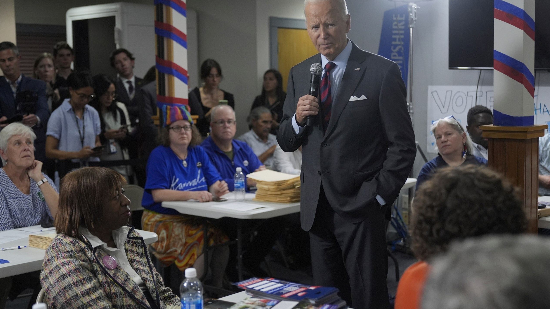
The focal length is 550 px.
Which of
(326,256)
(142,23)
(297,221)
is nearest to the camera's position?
(326,256)

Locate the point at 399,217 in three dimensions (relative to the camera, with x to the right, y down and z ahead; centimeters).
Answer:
(126, 64, 555)

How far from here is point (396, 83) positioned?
2258mm

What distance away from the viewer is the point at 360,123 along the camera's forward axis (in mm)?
2262

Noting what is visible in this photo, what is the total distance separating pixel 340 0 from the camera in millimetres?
2280

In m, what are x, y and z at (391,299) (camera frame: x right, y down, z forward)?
(0.72, 0.89, 3.38)

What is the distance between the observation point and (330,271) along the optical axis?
2.34 meters

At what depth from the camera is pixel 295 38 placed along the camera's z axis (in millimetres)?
7434

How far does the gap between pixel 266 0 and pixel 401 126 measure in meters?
5.23

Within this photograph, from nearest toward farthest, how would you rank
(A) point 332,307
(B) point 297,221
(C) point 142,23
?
(A) point 332,307, (B) point 297,221, (C) point 142,23

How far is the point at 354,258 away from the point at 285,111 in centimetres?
74

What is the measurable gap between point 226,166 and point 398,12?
243 centimetres

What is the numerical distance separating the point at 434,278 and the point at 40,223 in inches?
121

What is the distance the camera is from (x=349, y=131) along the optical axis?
7.43 feet

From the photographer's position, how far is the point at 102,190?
6.32 ft

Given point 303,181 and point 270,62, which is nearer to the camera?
point 303,181

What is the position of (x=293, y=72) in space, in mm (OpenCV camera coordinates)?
(83, -376, 2506)

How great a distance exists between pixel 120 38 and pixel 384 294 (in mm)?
5619

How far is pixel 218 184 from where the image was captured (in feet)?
13.1

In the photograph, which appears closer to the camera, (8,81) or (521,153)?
(521,153)

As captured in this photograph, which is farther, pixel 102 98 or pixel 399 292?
pixel 102 98

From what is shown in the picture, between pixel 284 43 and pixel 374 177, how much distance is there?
5.30 meters

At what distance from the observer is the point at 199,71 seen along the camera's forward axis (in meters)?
7.59
